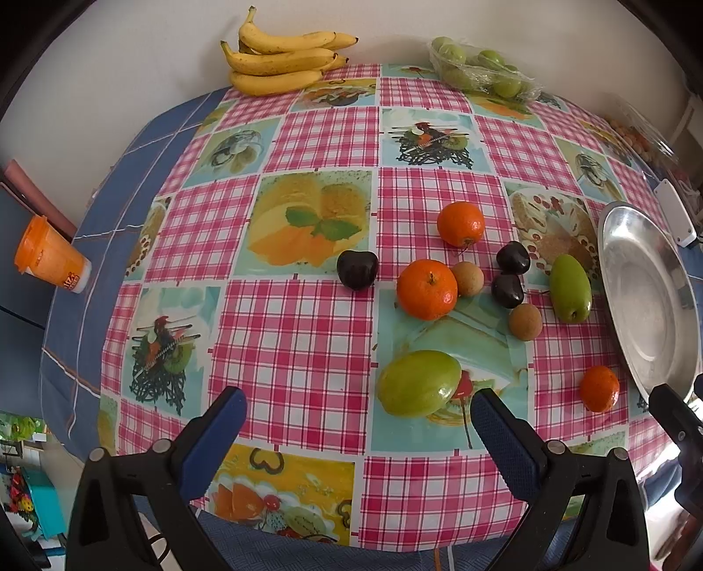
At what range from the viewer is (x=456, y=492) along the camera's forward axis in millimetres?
140

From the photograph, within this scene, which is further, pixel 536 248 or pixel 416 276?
pixel 536 248

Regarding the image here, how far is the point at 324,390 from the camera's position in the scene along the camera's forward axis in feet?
0.570

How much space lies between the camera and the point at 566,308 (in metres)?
0.153

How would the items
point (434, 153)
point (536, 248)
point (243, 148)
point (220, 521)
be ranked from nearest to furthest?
point (220, 521) < point (536, 248) < point (434, 153) < point (243, 148)

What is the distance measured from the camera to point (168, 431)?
17.0 cm

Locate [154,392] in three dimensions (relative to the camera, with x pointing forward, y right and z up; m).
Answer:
(0.181, -0.178, -0.073)

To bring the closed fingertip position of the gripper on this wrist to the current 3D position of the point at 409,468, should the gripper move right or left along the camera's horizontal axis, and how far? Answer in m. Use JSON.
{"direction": "right", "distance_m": 0.035}

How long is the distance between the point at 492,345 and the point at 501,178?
172 millimetres

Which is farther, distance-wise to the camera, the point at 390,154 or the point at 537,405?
the point at 390,154

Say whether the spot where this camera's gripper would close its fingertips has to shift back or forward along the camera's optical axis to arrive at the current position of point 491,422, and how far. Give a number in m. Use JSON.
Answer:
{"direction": "back", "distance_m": 0.047}

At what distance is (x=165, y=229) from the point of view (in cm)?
24.1

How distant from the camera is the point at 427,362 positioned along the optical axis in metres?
0.147

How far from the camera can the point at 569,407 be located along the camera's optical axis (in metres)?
0.150

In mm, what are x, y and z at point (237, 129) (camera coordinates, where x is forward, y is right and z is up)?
(285, -164, 248)

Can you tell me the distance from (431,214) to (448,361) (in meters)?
0.128

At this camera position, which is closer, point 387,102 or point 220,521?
point 220,521

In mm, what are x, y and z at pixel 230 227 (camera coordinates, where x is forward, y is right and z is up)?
(229, -120, 78)

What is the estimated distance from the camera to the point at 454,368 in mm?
149

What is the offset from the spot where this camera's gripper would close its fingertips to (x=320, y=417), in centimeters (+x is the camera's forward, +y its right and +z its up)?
(3.7, -2.3, -3.7)

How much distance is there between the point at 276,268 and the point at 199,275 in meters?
0.078

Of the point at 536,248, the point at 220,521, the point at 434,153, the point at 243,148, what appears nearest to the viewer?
the point at 220,521

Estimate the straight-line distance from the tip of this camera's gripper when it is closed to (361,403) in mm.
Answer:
47

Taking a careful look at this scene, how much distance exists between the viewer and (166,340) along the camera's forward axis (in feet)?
0.641

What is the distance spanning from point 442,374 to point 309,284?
0.115 meters

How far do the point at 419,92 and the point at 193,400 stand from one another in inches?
17.77

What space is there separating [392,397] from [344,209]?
0.519ft
